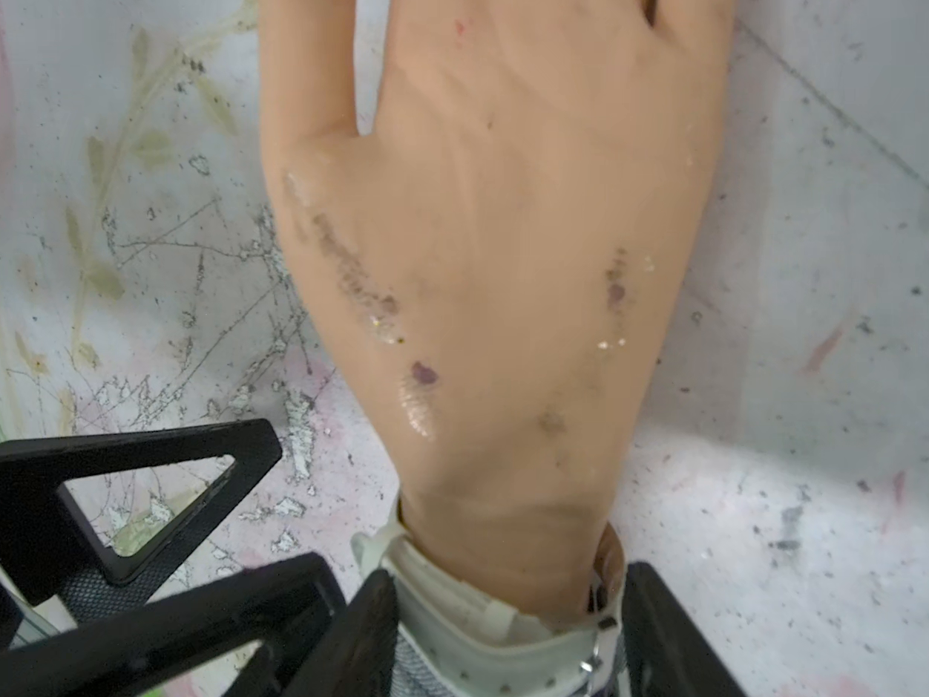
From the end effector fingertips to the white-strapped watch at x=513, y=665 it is 10 mm.
